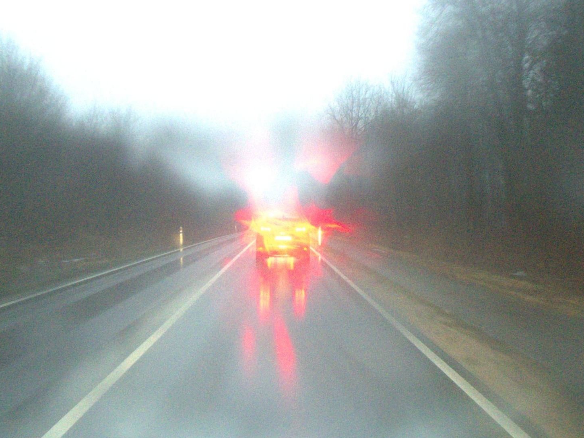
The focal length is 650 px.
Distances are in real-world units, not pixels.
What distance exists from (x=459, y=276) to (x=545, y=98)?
6.80 m

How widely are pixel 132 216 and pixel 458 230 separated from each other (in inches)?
953

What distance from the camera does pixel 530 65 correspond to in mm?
21266

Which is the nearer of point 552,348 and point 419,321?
point 552,348

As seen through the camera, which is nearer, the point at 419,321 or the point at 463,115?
the point at 419,321

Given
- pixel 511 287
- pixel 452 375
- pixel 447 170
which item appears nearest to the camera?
pixel 452 375

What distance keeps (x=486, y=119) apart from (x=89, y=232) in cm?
2405

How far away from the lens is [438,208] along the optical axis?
3644 cm

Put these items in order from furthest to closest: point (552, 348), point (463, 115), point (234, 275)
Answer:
point (463, 115) > point (234, 275) > point (552, 348)

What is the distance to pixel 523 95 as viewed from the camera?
22683mm

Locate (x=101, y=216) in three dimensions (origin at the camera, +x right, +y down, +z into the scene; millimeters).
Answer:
(-13312, -171, 45408)

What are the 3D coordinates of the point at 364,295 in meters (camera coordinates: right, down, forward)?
(1.46, 1.47, 13.15)

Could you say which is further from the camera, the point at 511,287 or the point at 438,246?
the point at 438,246

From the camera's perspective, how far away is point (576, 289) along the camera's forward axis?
16013 millimetres

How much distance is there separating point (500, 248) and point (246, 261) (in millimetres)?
11160

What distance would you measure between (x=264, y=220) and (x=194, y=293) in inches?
312

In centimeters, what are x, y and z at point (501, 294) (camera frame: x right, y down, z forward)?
(483, 167, 1500)

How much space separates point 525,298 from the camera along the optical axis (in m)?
13.7

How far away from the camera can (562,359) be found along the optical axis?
769 cm

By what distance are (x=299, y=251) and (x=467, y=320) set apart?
384 inches

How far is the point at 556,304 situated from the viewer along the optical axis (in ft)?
40.6

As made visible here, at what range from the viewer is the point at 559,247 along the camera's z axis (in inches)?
861

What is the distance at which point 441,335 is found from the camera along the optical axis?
879 centimetres
